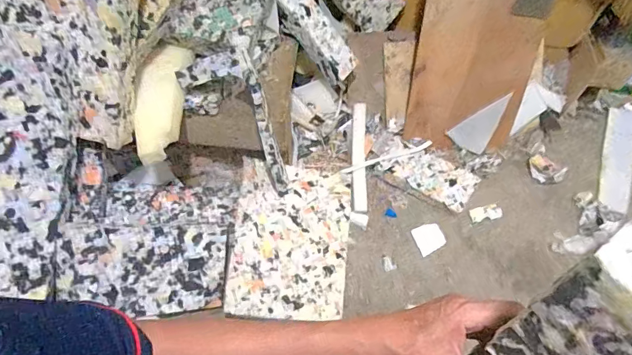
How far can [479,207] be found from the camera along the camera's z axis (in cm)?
91.5

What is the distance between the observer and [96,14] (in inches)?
24.05

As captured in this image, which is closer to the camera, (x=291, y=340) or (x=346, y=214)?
(x=291, y=340)

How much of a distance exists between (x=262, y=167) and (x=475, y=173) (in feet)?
1.610

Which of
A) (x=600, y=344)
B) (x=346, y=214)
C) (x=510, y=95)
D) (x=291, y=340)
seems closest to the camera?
(x=600, y=344)

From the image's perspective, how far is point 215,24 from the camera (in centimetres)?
72.4

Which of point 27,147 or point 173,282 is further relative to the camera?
point 173,282

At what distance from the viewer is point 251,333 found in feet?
1.211

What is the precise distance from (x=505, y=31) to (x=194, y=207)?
723mm

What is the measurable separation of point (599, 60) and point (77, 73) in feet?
3.590

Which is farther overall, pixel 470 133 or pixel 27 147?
pixel 470 133

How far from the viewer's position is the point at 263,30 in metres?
0.791

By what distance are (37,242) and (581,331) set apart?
2.335 ft

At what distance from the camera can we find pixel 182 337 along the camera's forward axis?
36.6 centimetres

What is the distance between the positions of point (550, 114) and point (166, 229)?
940mm

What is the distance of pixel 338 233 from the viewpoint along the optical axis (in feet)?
2.690

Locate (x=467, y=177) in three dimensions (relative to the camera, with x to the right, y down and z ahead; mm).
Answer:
(343, -1, 948)

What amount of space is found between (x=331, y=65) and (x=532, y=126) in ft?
1.769

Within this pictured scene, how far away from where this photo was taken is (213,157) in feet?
3.037

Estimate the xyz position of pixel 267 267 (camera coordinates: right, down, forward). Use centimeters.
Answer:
(-8.9, 16.5, 76.3)

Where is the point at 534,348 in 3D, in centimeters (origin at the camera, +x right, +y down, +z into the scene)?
(14.5, 11.3, 27.8)

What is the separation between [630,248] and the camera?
0.659ft

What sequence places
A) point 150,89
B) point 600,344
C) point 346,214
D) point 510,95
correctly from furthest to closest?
point 510,95, point 346,214, point 150,89, point 600,344
